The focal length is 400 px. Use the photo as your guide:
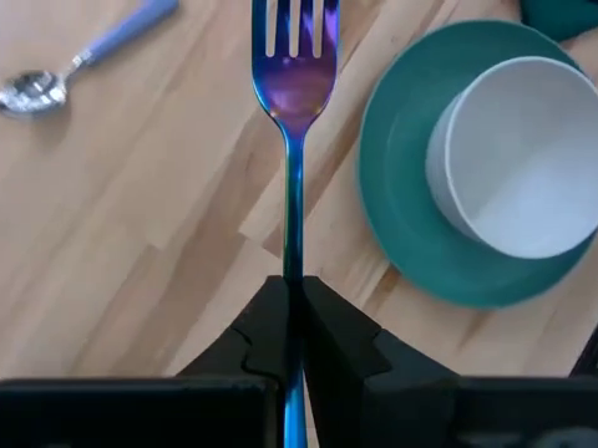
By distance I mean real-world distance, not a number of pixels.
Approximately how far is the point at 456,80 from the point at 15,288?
1.401 feet

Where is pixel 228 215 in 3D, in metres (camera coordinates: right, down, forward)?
(-0.062, -0.007, 0.351)

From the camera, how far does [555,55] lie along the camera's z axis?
38.2 centimetres

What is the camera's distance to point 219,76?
0.341 metres

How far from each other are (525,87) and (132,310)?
37.1cm

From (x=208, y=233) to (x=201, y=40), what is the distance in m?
0.164

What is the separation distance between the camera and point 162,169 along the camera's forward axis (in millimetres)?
334

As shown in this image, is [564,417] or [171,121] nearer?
[564,417]

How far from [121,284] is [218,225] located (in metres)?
0.097

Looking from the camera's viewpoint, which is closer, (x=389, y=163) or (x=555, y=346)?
(x=389, y=163)

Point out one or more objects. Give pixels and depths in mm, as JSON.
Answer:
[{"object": "fork", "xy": [295, 86], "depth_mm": 109}]

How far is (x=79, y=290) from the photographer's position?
12.70 inches

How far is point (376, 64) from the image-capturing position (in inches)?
14.72

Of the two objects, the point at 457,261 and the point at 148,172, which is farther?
the point at 457,261

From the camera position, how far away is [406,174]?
1.231ft

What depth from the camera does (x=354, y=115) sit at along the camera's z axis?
1.221ft

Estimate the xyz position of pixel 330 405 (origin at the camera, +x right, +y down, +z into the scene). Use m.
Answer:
(0.006, 0.034, 0.076)

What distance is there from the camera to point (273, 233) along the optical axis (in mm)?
362
